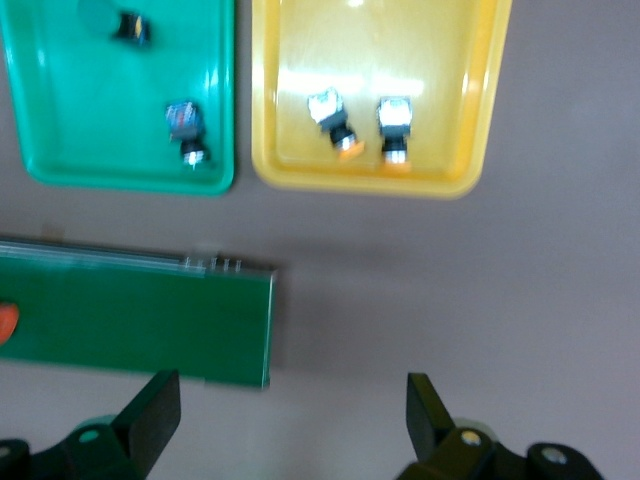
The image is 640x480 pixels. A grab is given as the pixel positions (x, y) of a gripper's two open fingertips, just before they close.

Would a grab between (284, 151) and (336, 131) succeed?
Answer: No

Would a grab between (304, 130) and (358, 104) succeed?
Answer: Yes

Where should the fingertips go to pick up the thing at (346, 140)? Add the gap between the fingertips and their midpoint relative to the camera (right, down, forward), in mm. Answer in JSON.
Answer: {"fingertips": [[315, 136], [356, 113]], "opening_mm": 54, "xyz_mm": [16, -136, 449]}

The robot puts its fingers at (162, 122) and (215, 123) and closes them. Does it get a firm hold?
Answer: Yes

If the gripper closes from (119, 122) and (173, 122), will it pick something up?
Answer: No

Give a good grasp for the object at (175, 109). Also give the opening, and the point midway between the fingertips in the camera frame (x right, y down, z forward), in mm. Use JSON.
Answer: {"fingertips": [[163, 135], [219, 132]], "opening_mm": 69, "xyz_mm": [-156, -129, 458]}

